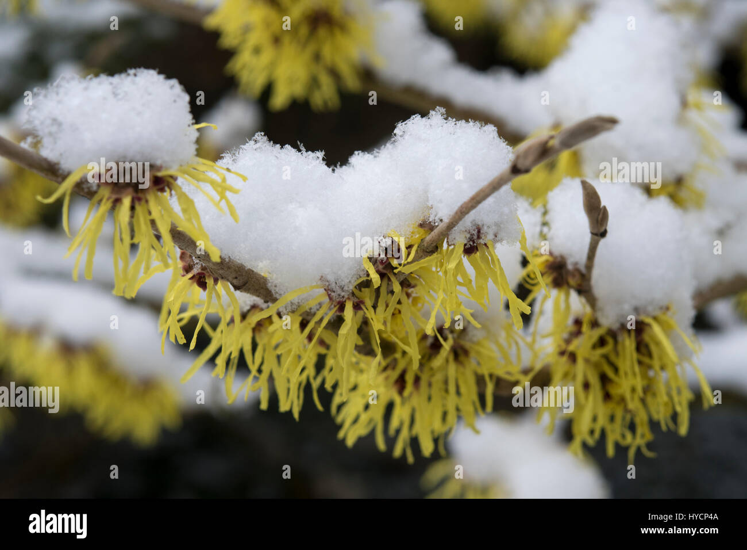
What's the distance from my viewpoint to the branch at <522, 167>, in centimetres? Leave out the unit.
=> 14
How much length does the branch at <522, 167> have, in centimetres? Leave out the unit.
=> 4
